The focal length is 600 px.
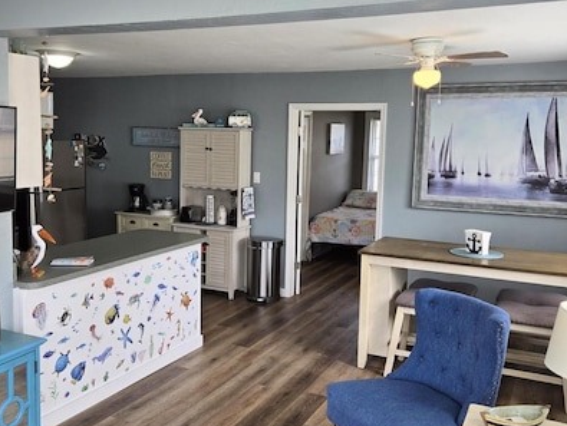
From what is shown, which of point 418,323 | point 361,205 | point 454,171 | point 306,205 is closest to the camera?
point 418,323

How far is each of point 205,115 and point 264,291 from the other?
6.48 ft

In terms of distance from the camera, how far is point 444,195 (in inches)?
212

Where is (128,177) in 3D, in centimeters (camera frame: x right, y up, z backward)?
(-179, 41, -682)

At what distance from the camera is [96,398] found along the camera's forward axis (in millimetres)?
3687

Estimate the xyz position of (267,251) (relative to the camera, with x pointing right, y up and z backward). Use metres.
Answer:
(-0.16, -0.38, -5.88)

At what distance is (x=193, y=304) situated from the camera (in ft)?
14.9

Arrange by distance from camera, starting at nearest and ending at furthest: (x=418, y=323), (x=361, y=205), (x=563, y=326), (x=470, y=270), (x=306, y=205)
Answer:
(x=563, y=326), (x=418, y=323), (x=470, y=270), (x=306, y=205), (x=361, y=205)

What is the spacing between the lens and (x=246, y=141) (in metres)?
6.06

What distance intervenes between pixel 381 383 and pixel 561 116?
303 cm

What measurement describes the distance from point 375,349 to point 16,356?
256 cm

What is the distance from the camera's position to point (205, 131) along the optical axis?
608cm

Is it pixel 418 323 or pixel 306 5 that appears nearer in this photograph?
pixel 306 5

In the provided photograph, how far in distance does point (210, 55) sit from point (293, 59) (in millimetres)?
692

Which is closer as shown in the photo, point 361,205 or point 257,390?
point 257,390

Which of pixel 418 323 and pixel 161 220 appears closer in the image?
pixel 418 323

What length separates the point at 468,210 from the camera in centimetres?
529

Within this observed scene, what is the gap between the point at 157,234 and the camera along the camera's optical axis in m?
4.50

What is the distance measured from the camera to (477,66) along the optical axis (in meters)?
5.09

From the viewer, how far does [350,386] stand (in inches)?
120

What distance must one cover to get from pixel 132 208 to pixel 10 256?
3502 mm

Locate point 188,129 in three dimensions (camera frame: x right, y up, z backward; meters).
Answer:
(-0.99, 0.87, -6.16)

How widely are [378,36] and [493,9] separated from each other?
96 cm
